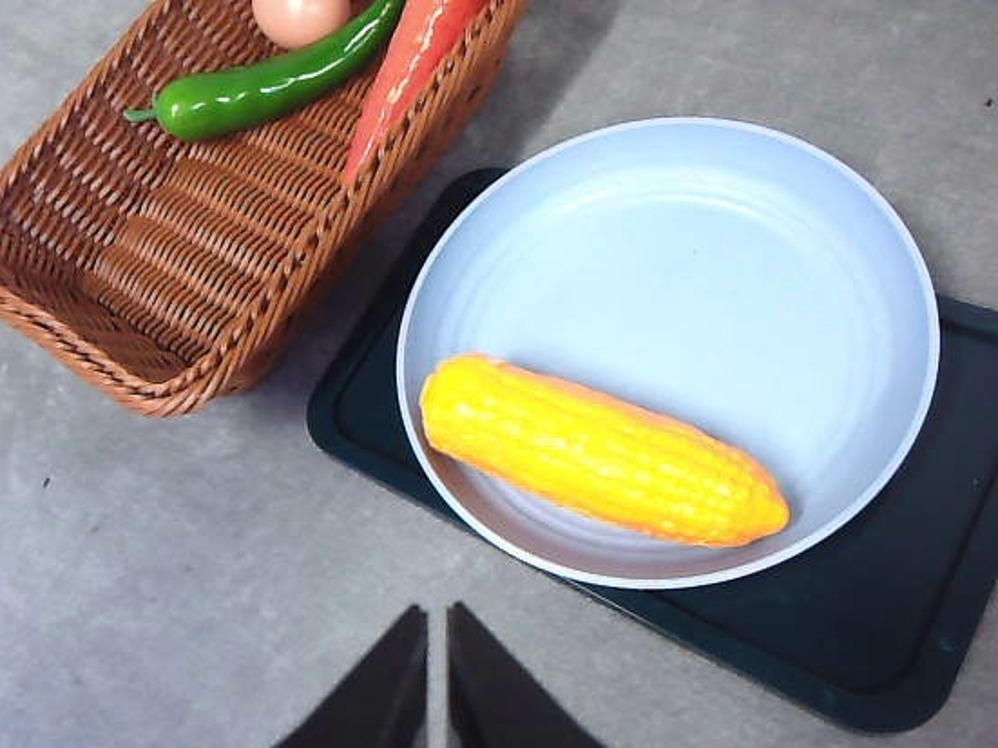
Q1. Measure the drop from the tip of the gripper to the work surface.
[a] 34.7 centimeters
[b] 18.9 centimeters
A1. [b]

